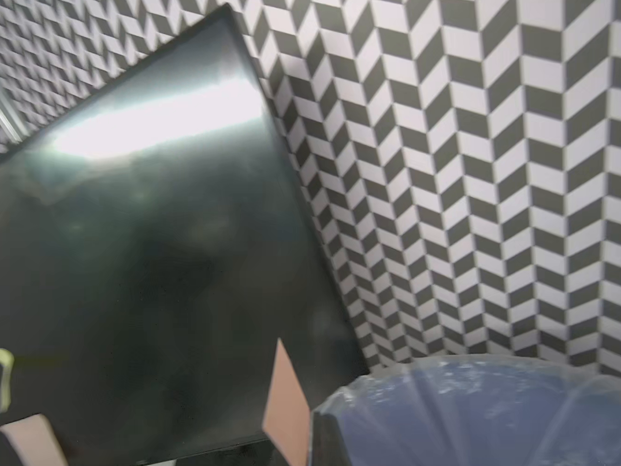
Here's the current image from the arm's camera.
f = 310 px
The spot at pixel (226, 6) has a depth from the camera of 216 mm.
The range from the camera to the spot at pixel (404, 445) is 256 mm.
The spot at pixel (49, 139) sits 252 mm from the camera.
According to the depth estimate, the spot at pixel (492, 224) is 334 mm from the camera.
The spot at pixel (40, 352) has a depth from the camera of 314 mm.
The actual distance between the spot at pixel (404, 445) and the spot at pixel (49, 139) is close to 385 mm.
